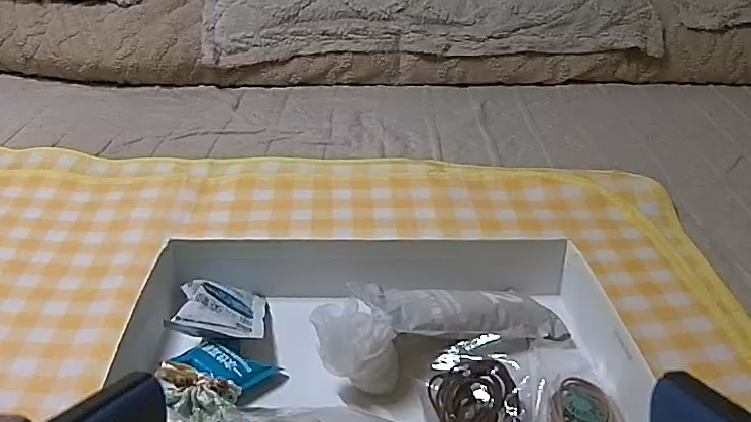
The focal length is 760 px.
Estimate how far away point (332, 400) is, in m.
0.47
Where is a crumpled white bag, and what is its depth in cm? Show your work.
Pixel: (358, 349)
Opposite edges: (344, 300), (371, 393)
Size in pixels = √((371 - 344)² + (393 - 300)²) = 97 px
Physical size ≈ 6.2 cm
Depth = focal length · physical size / size in pixels = 760 · 6.2 / 97 = 48.6 cm
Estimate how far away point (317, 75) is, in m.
1.08
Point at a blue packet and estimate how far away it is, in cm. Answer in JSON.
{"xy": [237, 366], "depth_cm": 47.1}
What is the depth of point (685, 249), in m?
0.68
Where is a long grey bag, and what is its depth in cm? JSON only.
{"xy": [469, 314], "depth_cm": 51.5}
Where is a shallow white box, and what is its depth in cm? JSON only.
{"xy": [605, 333], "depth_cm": 50.3}
